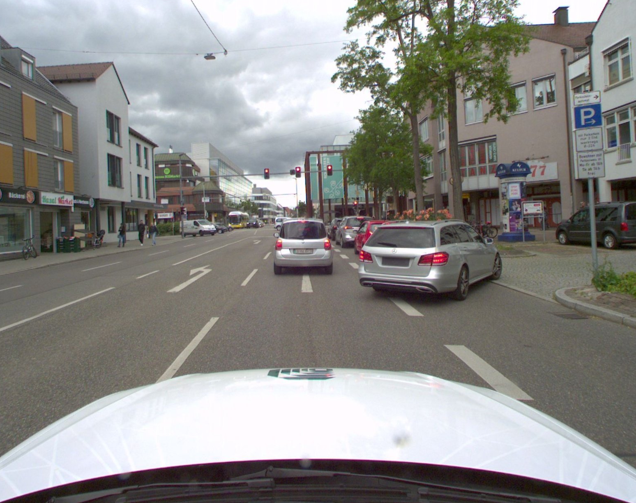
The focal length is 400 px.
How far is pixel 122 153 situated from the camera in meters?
30.0

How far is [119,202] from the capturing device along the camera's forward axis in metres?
31.2

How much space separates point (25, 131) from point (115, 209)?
16035mm

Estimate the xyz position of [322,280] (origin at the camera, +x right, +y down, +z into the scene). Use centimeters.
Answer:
(8, 69, 1005)

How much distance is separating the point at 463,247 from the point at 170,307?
18.5 ft

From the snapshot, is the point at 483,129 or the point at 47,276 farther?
the point at 483,129

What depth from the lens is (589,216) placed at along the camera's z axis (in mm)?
17507

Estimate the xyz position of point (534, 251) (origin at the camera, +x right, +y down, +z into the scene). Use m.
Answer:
(8.74, -0.09, 16.83)

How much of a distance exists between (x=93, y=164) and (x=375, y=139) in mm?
19511

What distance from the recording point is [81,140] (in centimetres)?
2604

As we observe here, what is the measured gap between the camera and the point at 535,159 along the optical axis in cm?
2908

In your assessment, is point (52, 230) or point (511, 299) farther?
point (52, 230)

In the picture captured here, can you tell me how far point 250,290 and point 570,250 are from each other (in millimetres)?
14037

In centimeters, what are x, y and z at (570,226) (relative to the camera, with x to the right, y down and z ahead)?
(1122, -119, 1855)

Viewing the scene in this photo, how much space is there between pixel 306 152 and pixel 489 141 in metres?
40.3

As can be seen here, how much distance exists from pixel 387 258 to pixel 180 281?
5259mm

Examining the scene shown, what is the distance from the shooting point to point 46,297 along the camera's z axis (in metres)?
8.10

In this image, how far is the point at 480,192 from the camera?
3578cm

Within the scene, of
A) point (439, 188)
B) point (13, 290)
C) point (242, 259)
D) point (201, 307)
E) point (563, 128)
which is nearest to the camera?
point (201, 307)

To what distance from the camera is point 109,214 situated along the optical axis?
3355cm

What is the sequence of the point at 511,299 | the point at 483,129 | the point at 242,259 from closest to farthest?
the point at 511,299
the point at 242,259
the point at 483,129

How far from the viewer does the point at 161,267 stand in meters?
13.0

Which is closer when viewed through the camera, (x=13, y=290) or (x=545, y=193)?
(x=13, y=290)
